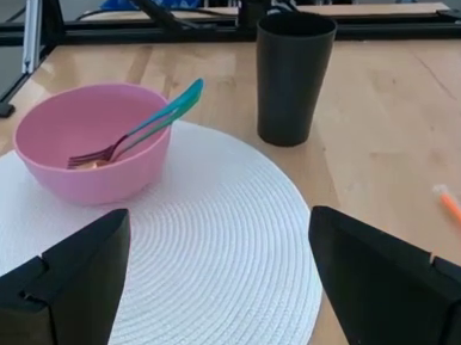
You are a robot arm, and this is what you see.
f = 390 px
Determine the physical width of the cup. (in millimetres) Number only. -> 65
what is distance between the cup at 283,42 and the pink bowl at 81,118
(in millimetres) Number only. -> 219
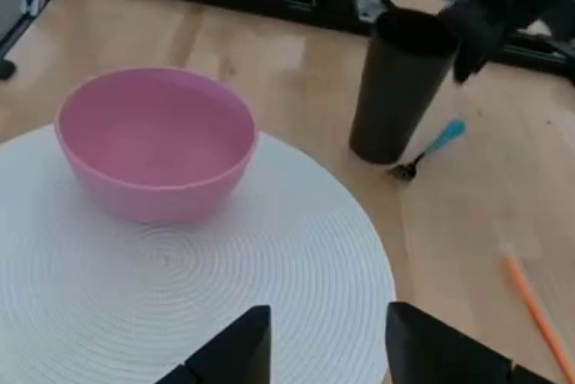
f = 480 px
Determine the physical width of the pink bowl. (in millimetres) Number only. -> 143
what is distance between the pink bowl at 154,126 and the black cup at 383,134
(in millimetres) Number only. -> 216
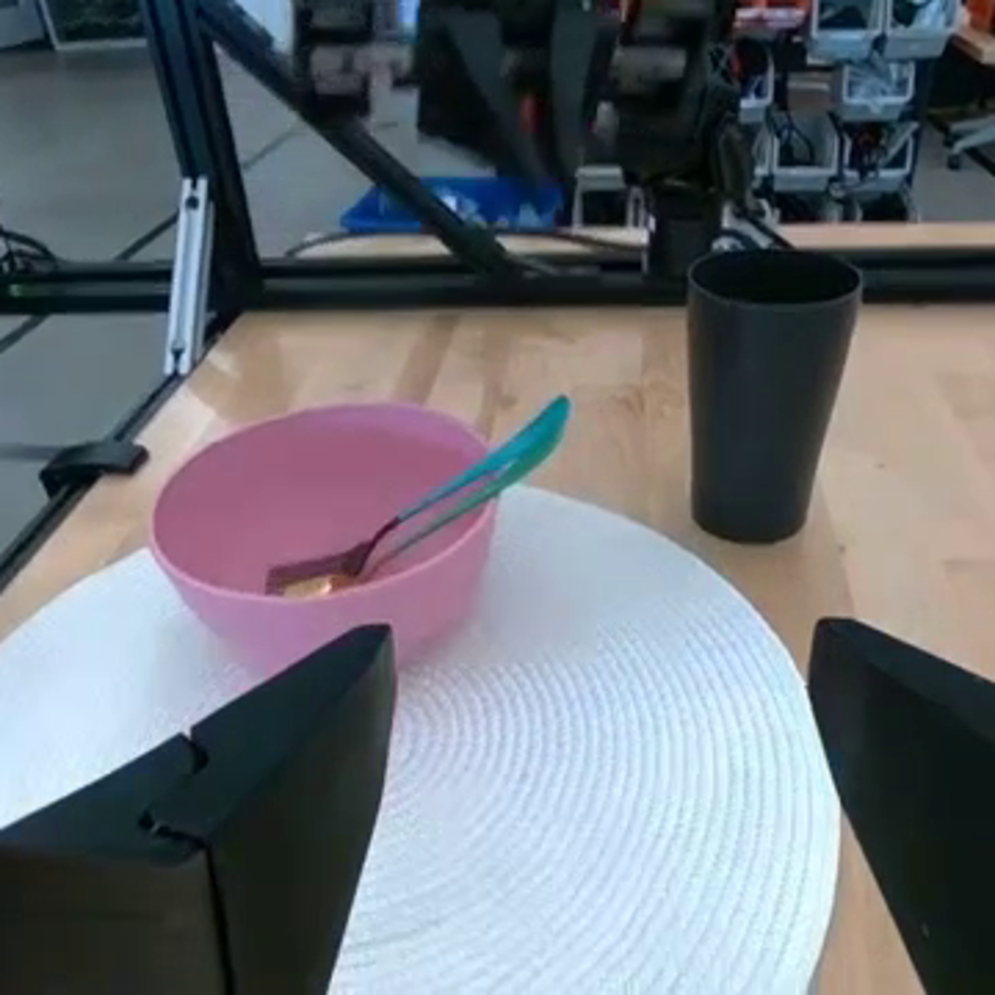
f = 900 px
what is distance between the pink bowl at 302,482 and the cup at 780,374
(in millimetres) Number only. -> 227
